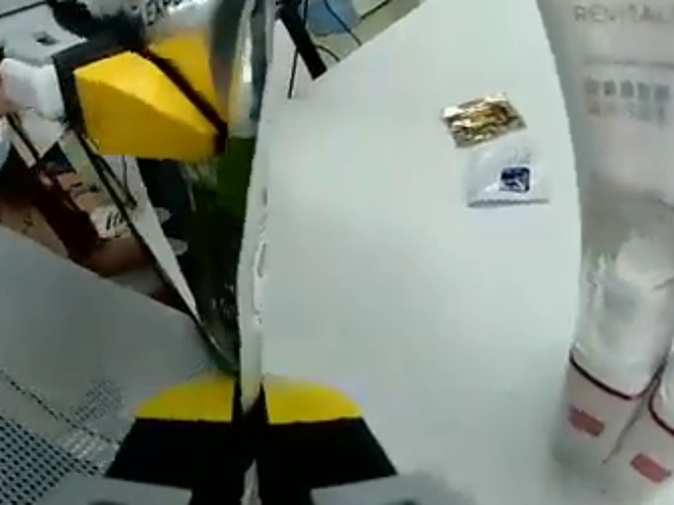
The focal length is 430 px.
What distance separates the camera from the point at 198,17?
3.45 inches

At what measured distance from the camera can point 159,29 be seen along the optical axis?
0.329 ft

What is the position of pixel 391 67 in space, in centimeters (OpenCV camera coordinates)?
(7.6, -23.2, 50.5)

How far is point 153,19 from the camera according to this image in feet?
0.328

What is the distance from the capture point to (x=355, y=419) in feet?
0.307

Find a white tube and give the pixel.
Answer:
(632,107)

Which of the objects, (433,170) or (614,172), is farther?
(433,170)

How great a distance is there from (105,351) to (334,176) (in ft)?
0.795

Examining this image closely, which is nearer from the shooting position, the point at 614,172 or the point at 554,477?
the point at 614,172

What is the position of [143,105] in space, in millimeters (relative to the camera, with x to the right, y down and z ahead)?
(-49, -37, 96)

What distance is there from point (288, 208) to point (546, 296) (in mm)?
235

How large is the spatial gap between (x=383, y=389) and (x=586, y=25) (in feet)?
0.610

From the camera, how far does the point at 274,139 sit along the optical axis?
49.0cm

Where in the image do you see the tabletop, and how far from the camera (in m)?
[401, 268], 0.268 m

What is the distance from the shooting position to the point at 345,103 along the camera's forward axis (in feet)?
1.578

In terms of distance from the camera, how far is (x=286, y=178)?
0.411 metres

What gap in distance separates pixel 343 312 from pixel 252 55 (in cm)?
19.8

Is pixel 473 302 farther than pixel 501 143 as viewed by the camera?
No

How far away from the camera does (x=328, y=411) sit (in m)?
0.096
